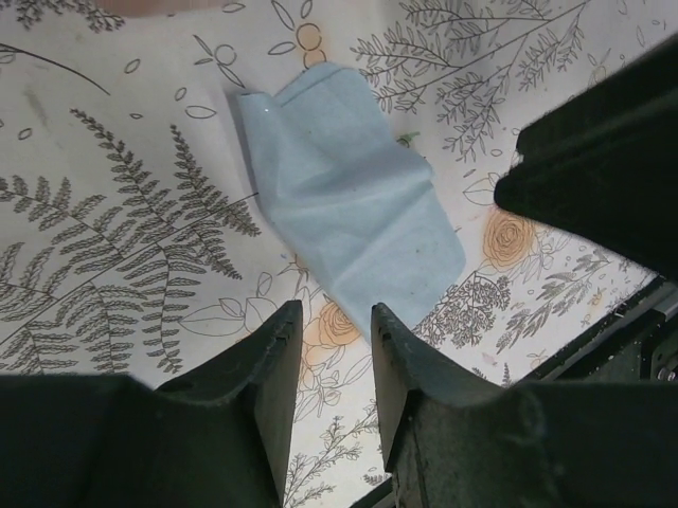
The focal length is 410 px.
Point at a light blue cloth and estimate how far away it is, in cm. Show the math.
Pixel: (346, 195)
Edge pixels: (286, 242), (407, 149)
Apparent span = √((407 - 286)² + (242 - 149)²) = 153 px
True span ≈ 6.6 cm
Depth = focal length × true span / apparent span = 410 × 6.6 / 153 = 17.7 cm
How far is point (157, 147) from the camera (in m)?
0.138
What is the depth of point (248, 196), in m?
0.156
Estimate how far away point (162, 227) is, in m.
0.146
